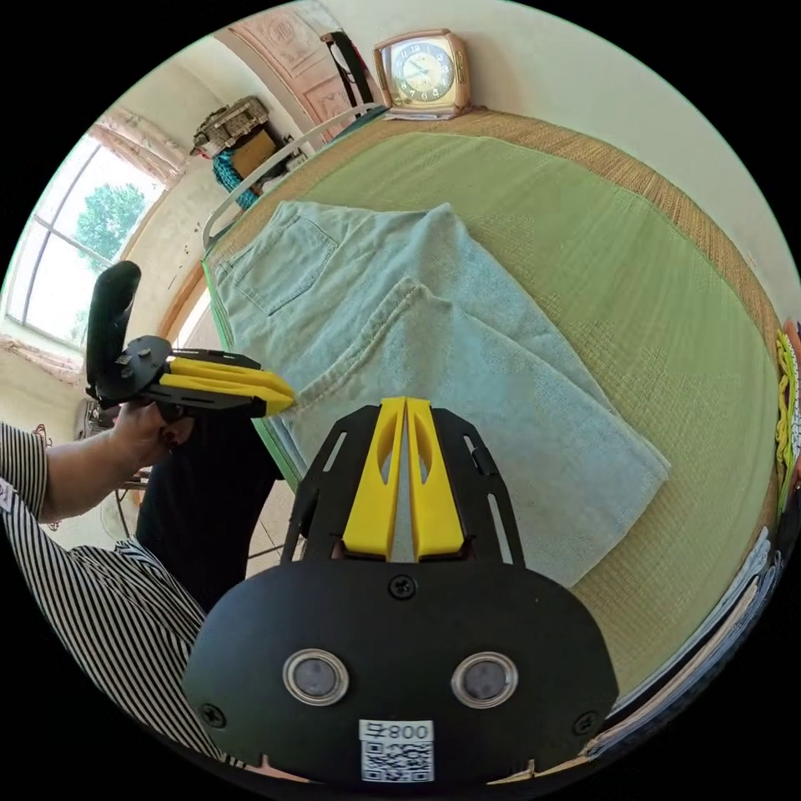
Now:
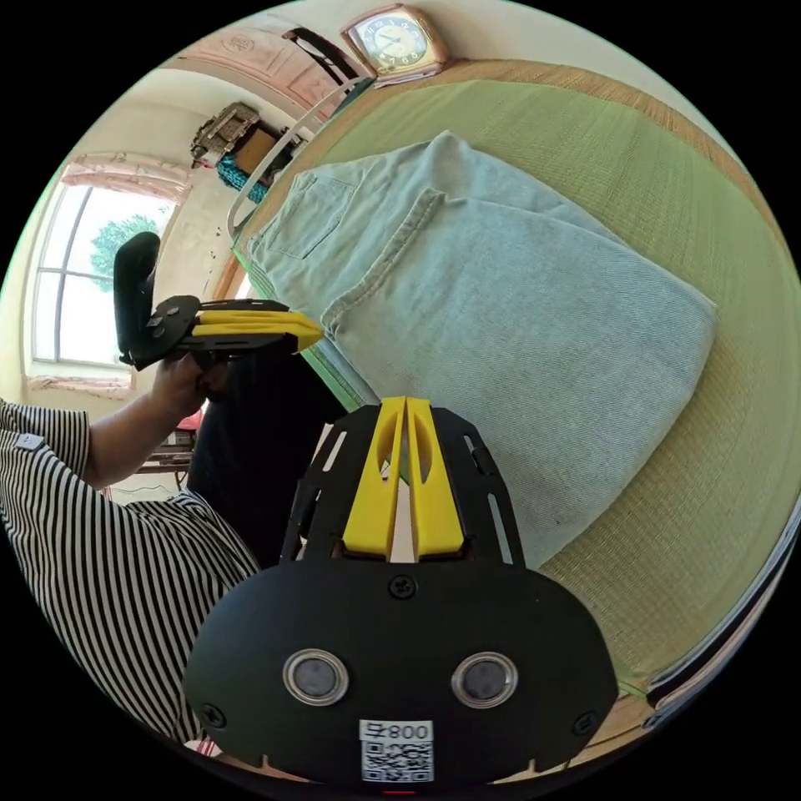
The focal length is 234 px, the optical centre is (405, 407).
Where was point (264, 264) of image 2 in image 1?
[227, 304]
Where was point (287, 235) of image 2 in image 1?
[257, 277]
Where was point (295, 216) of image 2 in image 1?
[269, 256]
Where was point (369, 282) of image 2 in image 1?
[333, 377]
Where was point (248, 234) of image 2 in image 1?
[220, 253]
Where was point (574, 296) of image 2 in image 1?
[537, 447]
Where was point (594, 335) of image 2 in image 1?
[546, 487]
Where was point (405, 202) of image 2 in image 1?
[384, 285]
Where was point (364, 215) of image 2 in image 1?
[339, 286]
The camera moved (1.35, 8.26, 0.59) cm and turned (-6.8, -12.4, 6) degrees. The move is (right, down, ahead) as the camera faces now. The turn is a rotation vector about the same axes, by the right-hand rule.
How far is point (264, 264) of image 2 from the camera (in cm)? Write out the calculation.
Same point in image 1: (227, 304)
Lens distortion: too large to triangulate
Depth ≈ 36.5 cm
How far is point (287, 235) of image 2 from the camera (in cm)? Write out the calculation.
Same point in image 1: (257, 277)
Lens distortion: too large to triangulate
Depth ≈ 34.2 cm
